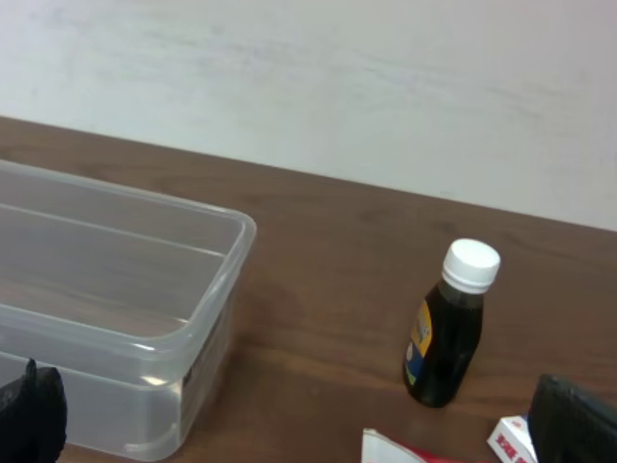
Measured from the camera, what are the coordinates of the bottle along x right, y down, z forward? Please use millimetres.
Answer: (93, 56, 287)
